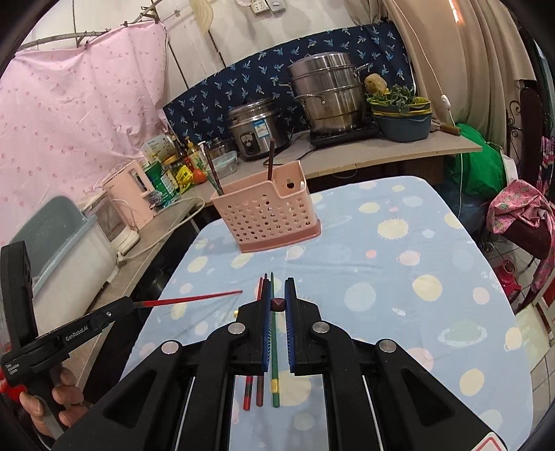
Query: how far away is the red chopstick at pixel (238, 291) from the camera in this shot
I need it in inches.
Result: 15.1 in
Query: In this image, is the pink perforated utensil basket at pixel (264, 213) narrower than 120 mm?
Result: no
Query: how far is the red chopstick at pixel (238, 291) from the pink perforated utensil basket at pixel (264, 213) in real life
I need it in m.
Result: 0.155 m
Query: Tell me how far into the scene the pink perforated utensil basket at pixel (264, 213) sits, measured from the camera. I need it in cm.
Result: 40.8 cm
